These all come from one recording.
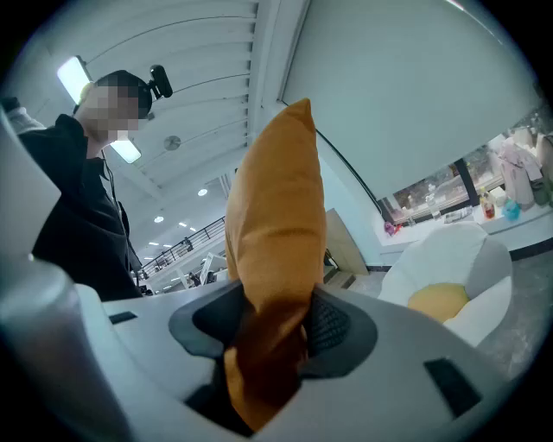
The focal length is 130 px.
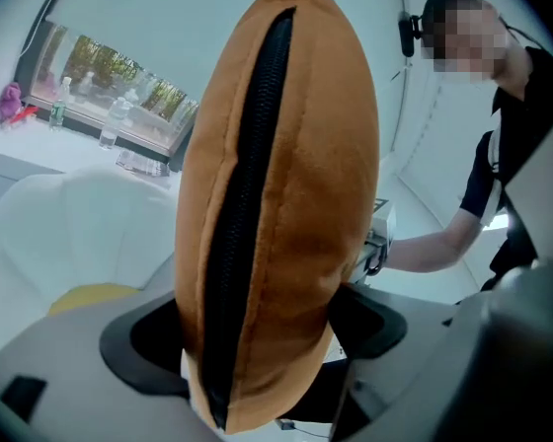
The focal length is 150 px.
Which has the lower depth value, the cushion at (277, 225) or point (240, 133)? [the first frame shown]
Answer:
the cushion at (277, 225)
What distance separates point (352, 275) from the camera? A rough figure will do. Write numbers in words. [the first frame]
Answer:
one hundred fifty-eight centimetres
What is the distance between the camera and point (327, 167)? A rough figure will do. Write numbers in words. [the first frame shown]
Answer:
one hundred thirty-two centimetres
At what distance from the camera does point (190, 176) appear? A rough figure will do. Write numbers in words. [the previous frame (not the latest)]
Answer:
two hundred seventeen centimetres
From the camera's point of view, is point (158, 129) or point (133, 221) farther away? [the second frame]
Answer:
point (158, 129)
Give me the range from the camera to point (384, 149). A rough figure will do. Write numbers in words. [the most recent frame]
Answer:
two hundred nine centimetres
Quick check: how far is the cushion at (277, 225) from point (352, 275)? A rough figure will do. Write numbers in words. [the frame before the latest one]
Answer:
two hundred centimetres
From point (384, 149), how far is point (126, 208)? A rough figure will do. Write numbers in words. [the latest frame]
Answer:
three hundred thirteen centimetres
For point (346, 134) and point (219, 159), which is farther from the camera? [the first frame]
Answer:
point (219, 159)
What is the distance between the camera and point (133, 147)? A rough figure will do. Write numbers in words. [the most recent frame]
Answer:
forty-eight centimetres
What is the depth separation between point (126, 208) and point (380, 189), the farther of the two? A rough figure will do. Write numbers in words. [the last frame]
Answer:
two hundred sixty-eight centimetres
